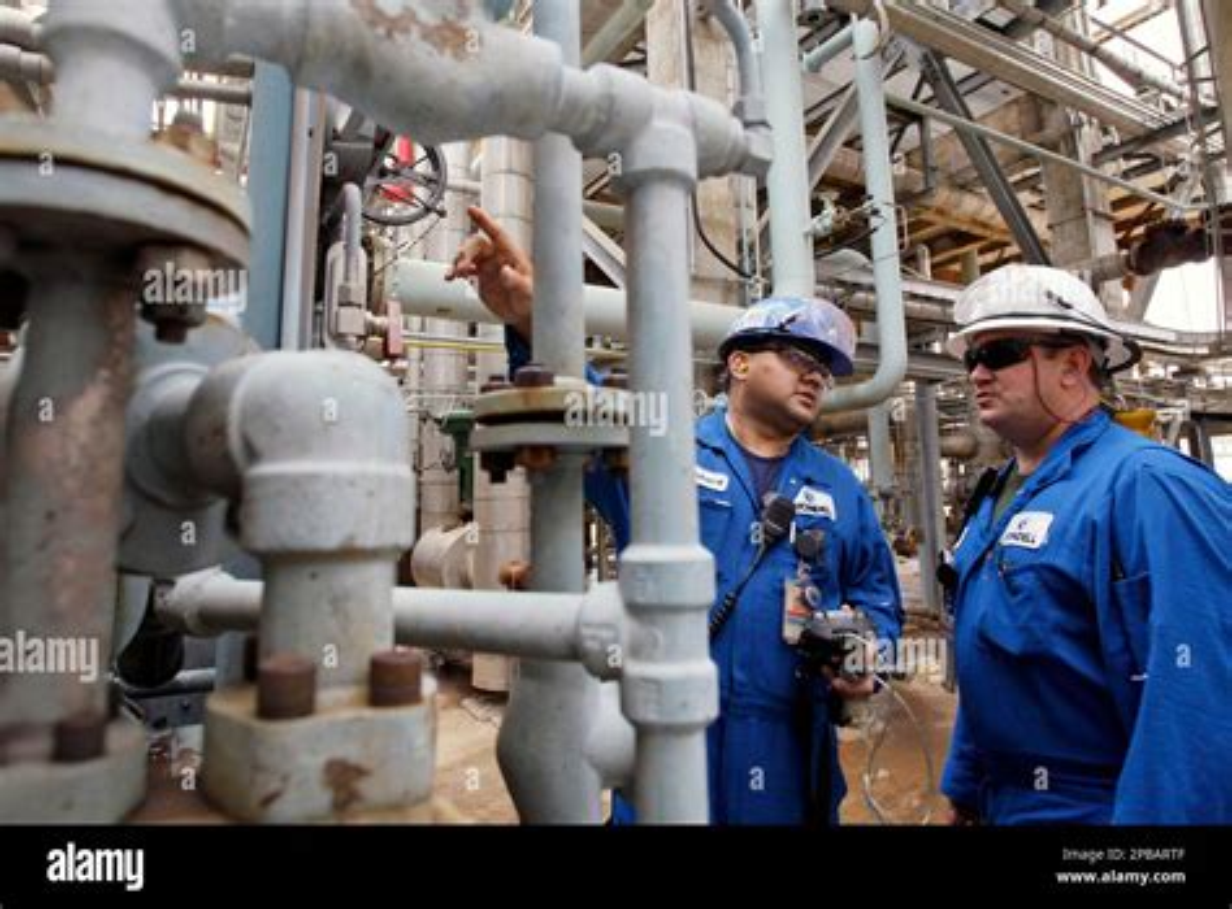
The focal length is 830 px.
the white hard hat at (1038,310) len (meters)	0.3
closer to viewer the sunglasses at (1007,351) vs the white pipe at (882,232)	sunglasses
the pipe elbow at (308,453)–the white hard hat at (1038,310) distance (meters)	1.1
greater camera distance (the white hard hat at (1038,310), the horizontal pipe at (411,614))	white hard hat
